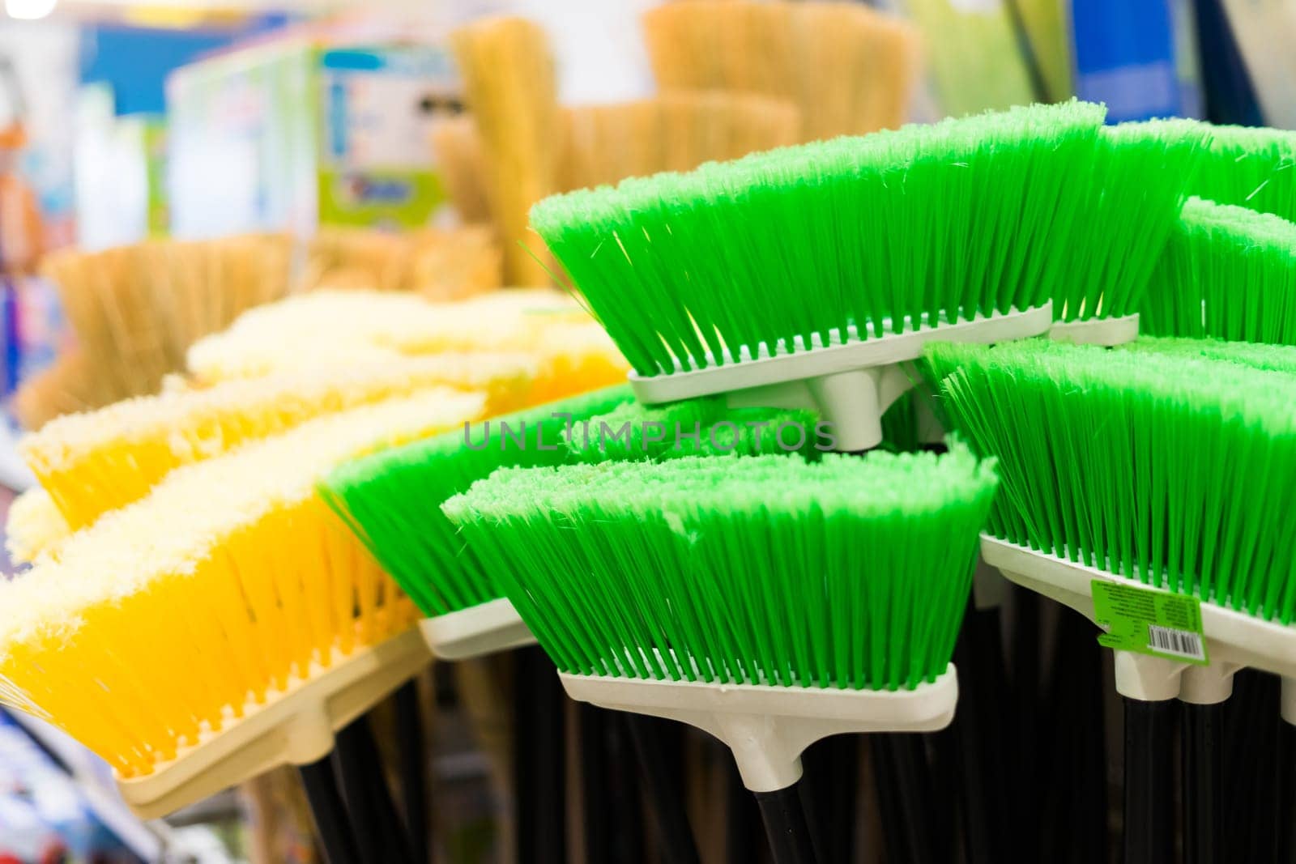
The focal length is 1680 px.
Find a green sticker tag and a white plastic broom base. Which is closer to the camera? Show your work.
Green sticker tag: pixel (1150, 622), depth ~ 77.4 cm
White plastic broom base: pixel (836, 373), depth ~ 87.0 cm
Depths: 77.4 < 87.0
Answer: green sticker tag
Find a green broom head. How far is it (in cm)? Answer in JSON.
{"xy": [831, 237], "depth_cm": 86.2}
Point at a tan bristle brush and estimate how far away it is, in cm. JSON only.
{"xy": [512, 129], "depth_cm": 165.6}
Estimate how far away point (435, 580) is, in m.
0.965
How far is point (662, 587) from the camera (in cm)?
80.9
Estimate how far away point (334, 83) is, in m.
1.973
